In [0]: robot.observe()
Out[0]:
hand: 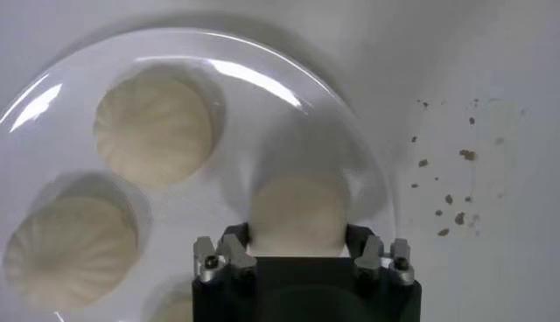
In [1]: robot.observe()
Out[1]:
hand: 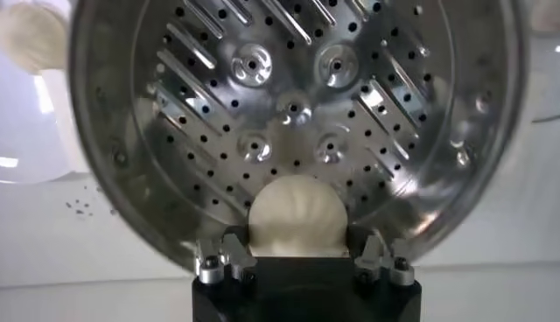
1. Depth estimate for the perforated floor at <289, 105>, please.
Approximately 10.0 inches.
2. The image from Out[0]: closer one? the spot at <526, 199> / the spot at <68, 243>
The spot at <68, 243>.
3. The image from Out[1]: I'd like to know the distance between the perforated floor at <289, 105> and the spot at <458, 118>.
Approximately 5.6 inches.
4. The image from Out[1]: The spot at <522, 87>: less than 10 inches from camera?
Yes.
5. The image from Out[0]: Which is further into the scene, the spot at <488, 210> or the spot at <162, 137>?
The spot at <488, 210>.
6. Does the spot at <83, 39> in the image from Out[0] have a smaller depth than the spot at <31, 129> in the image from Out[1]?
Yes.
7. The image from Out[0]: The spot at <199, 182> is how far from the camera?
Approximately 9.0 inches.
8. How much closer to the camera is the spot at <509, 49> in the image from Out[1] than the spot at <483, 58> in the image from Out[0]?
2.3 inches.
